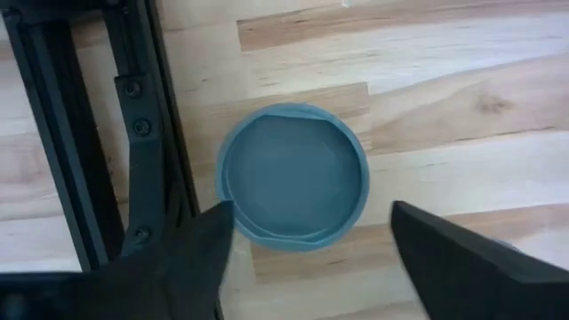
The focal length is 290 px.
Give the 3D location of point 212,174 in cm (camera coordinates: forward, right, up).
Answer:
(18.5, -4.8, -0.8)

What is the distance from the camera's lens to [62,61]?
0.522 ft

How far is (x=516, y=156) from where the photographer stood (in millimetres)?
170

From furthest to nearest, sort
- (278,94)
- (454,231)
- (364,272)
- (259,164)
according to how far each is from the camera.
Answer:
(364,272) → (278,94) → (259,164) → (454,231)

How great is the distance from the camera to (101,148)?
7.10 inches

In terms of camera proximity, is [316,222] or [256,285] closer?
[316,222]

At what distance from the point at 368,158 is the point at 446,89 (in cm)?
5.9

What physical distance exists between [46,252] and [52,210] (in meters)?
0.036

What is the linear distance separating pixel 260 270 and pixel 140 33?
162mm

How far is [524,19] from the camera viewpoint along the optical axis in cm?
15.3

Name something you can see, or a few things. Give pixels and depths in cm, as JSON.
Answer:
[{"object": "can", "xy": [293, 173], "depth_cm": 12.6}]

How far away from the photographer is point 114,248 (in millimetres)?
181

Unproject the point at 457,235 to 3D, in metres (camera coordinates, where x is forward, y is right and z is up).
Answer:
(0.076, 0.045, -0.019)

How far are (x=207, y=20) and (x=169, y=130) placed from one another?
67 millimetres

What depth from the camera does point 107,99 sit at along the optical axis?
175 mm

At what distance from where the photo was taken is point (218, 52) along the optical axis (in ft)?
0.550

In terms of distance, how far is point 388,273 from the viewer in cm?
19.3

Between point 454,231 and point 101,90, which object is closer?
point 454,231
